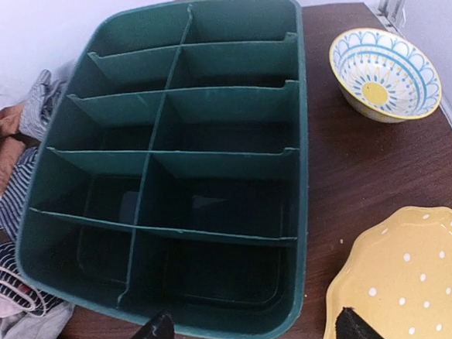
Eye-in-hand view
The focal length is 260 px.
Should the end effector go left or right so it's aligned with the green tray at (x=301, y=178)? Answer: Right
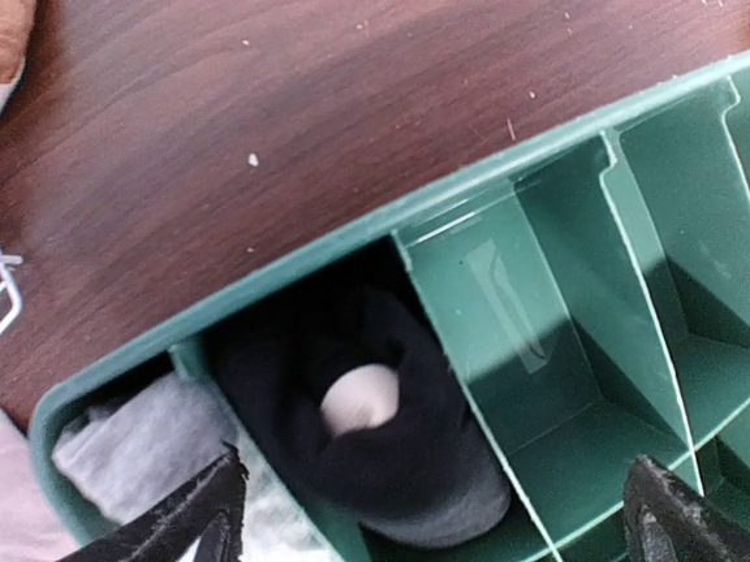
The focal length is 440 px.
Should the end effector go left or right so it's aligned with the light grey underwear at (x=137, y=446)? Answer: Left
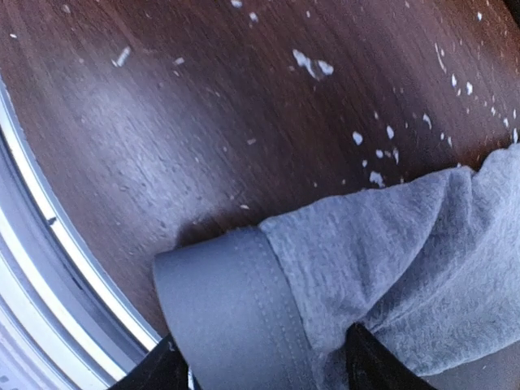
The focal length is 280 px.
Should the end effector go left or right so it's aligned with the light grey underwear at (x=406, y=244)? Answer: Right
